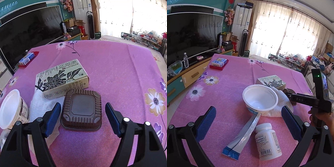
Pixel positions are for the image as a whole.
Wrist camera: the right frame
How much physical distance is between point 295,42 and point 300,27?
1.984 ft

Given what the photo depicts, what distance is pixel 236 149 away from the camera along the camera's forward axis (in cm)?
11.6

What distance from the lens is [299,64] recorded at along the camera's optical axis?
2274 mm

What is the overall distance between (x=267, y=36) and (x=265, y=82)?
2.68 m

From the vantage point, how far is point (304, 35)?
1.91 metres

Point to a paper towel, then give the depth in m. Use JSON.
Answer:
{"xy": [282, 103], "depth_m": 0.218}

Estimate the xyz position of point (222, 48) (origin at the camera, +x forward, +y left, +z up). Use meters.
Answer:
(1.679, 0.648, 0.835)

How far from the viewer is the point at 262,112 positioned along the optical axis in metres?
0.18

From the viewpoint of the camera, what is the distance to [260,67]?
454mm

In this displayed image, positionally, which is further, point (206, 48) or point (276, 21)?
point (276, 21)

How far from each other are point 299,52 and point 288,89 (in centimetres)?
280.2

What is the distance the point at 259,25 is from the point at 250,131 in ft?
9.69

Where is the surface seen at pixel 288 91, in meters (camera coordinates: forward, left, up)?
(0.273, -0.140, -0.029)

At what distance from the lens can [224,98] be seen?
0.772 feet

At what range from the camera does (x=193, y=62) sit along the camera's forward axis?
1.05 m

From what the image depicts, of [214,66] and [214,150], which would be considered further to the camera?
[214,66]

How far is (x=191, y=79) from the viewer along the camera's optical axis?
3.325 feet

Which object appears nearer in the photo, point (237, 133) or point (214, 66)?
point (237, 133)
